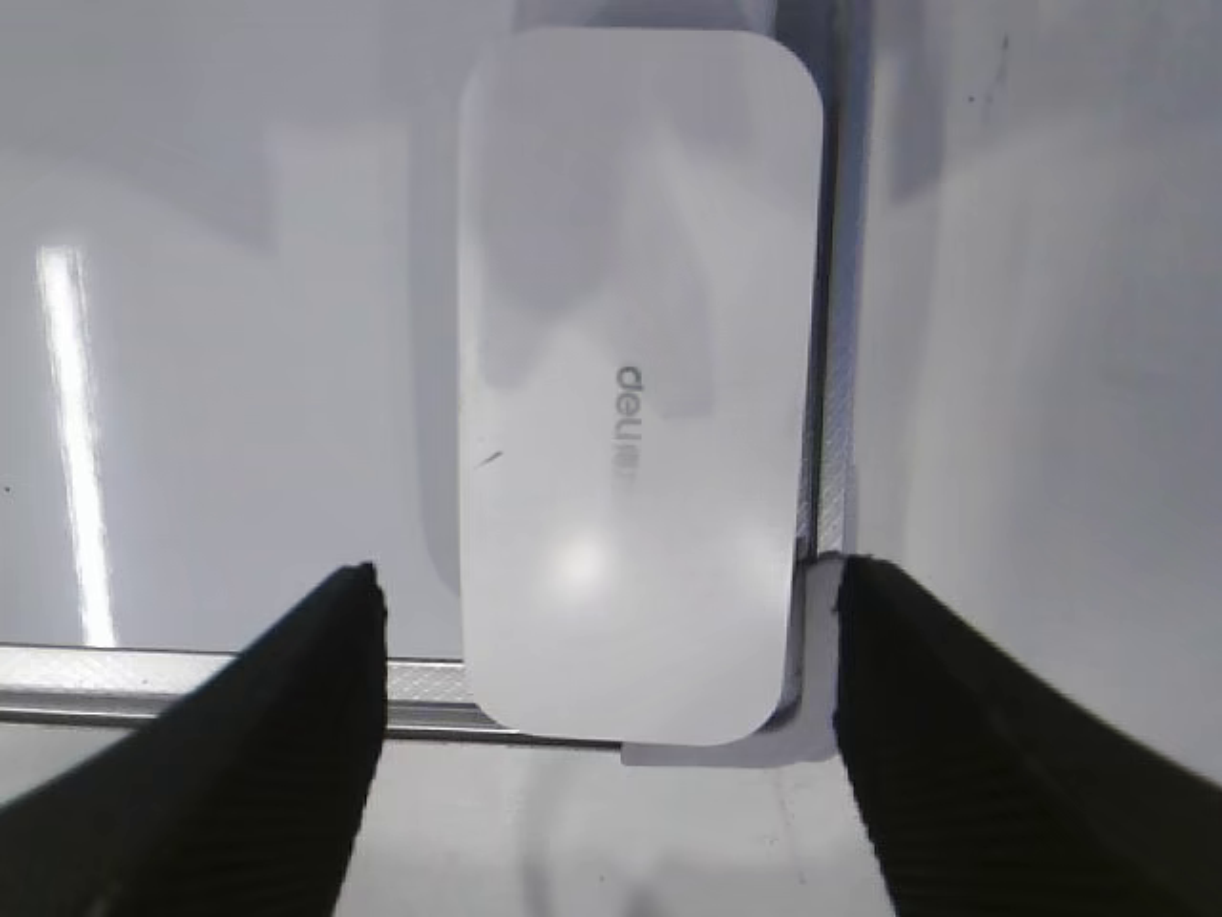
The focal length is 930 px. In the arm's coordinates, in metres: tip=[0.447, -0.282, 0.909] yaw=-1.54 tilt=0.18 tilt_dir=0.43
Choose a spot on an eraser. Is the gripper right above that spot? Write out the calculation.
Eraser: pixel (631, 383)
Where the gripper would land: (620, 498)
Gap right in the image ≈ 0.002 m
Gap up in the image ≈ 0.021 m
Image right, in the arm's axes = (cos(yaw), sin(yaw)) = (cos(-1.54), sin(-1.54)) = (0.031, -1.000)
Image up, in the arm's axes = (-sin(yaw), cos(yaw)) = (1.000, 0.031)
Move = gap right × image right + gap up × image up = 0.002 × (0.031, -1.000) + 0.021 × (1.000, 0.031) = (0.021, -0.001) m
Goal = tip + move = (0.447, -0.282) + (0.021, -0.001) = (0.468, -0.283) m
Distance to move = √(0.021² + (-0.001)²) = 0.021 m
Lined up (within 0.02 m)? 0.021 ≥ 0.02, so no
